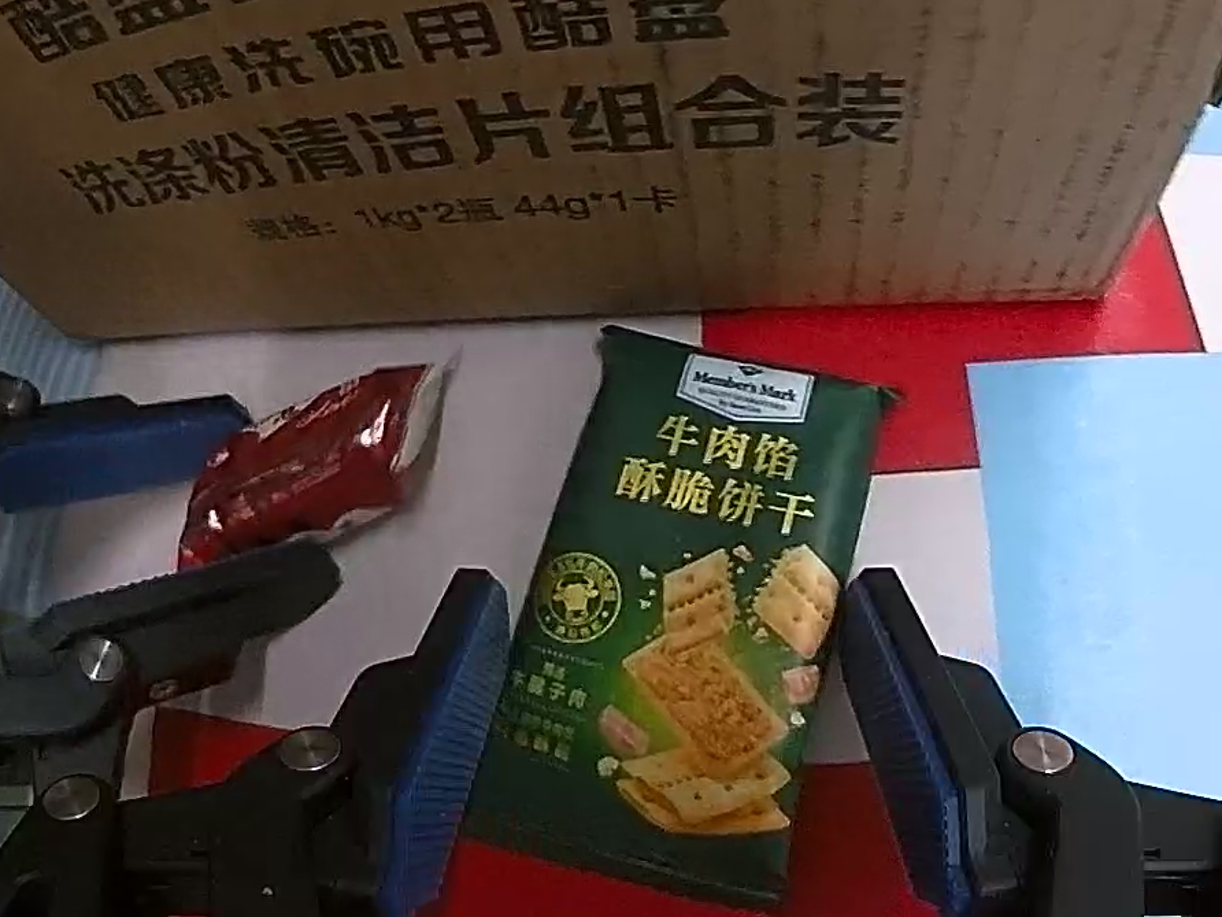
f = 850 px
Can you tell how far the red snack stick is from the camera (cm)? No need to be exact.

Approx. 13 centimetres.

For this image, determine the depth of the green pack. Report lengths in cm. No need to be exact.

Approx. 12 centimetres.

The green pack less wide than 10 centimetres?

Yes.

